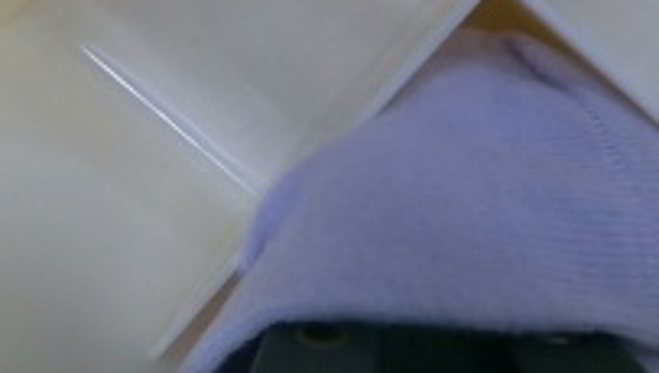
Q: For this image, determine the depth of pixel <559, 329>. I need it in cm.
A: about 7.1 cm
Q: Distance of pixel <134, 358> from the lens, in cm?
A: about 9.0 cm
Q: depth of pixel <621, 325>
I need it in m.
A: about 0.071 m
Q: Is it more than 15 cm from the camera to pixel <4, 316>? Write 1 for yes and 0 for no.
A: 0
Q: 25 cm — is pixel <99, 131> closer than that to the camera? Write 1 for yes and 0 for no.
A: 1
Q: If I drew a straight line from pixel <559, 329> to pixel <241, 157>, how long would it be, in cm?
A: about 7.7 cm
